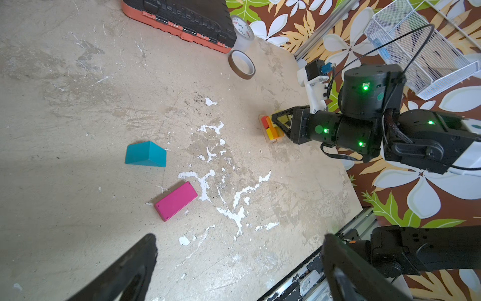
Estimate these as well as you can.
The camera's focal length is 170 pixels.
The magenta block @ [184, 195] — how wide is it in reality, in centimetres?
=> 2.8 centimetres
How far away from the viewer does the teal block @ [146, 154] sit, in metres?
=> 0.254 metres
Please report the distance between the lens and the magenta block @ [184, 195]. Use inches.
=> 10.8 inches
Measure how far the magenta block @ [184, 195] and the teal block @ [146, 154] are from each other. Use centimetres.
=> 8.3 centimetres
